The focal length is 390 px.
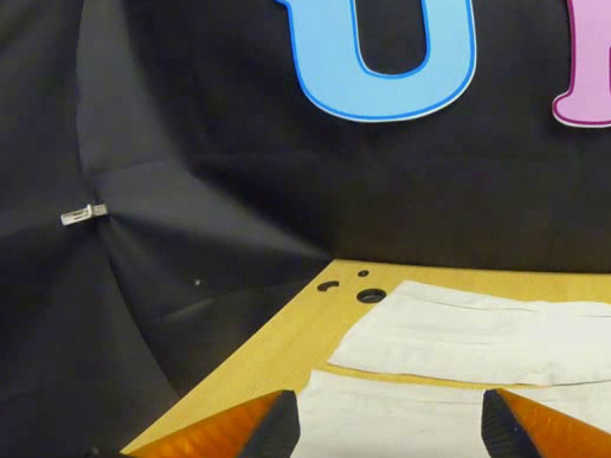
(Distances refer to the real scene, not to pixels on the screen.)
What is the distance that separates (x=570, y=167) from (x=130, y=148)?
2.671 ft

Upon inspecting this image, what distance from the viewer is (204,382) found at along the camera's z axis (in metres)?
0.49

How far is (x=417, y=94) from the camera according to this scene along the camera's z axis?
1.647ft

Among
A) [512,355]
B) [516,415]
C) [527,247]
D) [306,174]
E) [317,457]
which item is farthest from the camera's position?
[306,174]

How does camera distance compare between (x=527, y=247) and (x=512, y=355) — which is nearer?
(x=512, y=355)

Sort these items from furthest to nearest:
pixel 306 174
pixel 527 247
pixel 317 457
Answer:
pixel 306 174 > pixel 527 247 > pixel 317 457

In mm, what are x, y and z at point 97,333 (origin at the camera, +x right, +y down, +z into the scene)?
(-462, 245, 704)

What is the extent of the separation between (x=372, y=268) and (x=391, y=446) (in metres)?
0.48

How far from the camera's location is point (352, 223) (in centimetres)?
70.0

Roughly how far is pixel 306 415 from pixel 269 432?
1.103 feet

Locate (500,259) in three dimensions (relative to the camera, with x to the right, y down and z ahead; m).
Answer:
(0.344, 0.064, 0.609)

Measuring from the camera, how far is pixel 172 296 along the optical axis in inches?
31.49

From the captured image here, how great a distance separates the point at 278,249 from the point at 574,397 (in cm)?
62.0

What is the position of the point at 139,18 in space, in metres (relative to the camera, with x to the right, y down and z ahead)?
(-0.397, -0.502, 0.649)

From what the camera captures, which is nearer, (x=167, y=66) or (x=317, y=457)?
(x=317, y=457)

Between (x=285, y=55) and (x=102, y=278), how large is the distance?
0.61 metres

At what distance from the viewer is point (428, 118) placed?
20.59 inches

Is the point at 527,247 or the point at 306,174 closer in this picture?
the point at 527,247

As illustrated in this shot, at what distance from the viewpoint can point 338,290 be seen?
2.320 ft

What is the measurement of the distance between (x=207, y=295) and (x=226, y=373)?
13.13 inches

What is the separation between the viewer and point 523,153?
0.48 metres

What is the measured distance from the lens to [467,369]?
1.390 feet

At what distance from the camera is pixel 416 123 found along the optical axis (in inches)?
21.06
